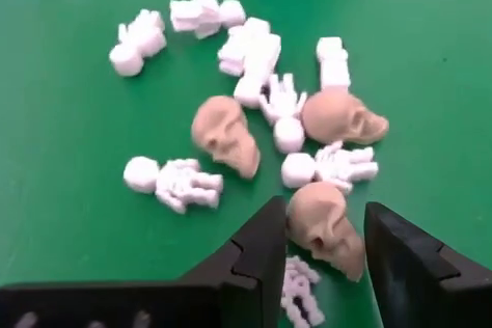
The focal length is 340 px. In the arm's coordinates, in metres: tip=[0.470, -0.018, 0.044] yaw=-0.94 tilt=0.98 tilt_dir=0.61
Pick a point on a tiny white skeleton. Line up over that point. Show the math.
Tiny white skeleton: at (302, 276)
Where the gripper would land: (323, 216)
Gap right in the picture ≈ -0.007 m
Gap up in the picture ≈ -0.016 m
Picture right, in the arm's axes = (cos(yaw), sin(yaw)) = (cos(-0.94), sin(-0.94)) = (0.590, -0.808)
Picture up, in the arm's axes = (-sin(yaw), cos(yaw)) = (0.808, 0.590)
Move = gap right · picture right + gap up · picture up = -0.007 · (0.590, -0.808) + (-0.016) · (0.808, 0.590) = (-0.017, -0.004) m
Target = tip + move = (0.470, -0.018) + (-0.017, -0.004) = (0.453, -0.022) m
Distance to move = √((-0.017)² + (-0.004)²) = 0.017 m
Lined up to begin with (within 0.02 m)? 0.017 < 0.02, so yes
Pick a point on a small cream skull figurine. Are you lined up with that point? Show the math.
Small cream skull figurine: at (219, 130)
Where the gripper would land: (323, 216)
Gap right in the picture ≈ -0.038 m
Gap up in the picture ≈ 0.031 m
Picture right, in the arm's axes = (cos(yaw), sin(yaw)) = (cos(-0.94), sin(-0.94)) = (0.590, -0.808)
Picture up, in the arm's axes = (-sin(yaw), cos(yaw)) = (0.808, 0.590)
Move = gap right · picture right + gap up · picture up = -0.038 · (0.590, -0.808) + 0.031 · (0.808, 0.590) = (0.003, 0.049) m
Target = tip + move = (0.470, -0.018) + (0.003, 0.049) = (0.473, 0.031) m
Distance to move = √(0.003² + 0.049²) = 0.049 m
Lined up (within 0.02 m)? 0.049 ≥ 0.02, so no
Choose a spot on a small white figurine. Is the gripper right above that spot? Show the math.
Small white figurine: at (182, 185)
Where the gripper would land: (323, 216)
Gap right in the picture ≈ -0.049 m
Gap up in the picture ≈ 0.012 m
Picture right, in the arm's axes = (cos(yaw), sin(yaw)) = (cos(-0.94), sin(-0.94)) = (0.590, -0.808)
Picture up, in the arm's axes = (-sin(yaw), cos(yaw)) = (0.808, 0.590)
Move = gap right · picture right + gap up · picture up = -0.049 · (0.590, -0.808) + 0.012 · (0.808, 0.590) = (-0.019, 0.047) m
Target = tip + move = (0.470, -0.018) + (-0.019, 0.047) = (0.451, 0.029) m
Distance to move = √((-0.019)² + 0.047²) = 0.051 m
Lined up (within 0.02 m)? 0.051 ≥ 0.02, so no
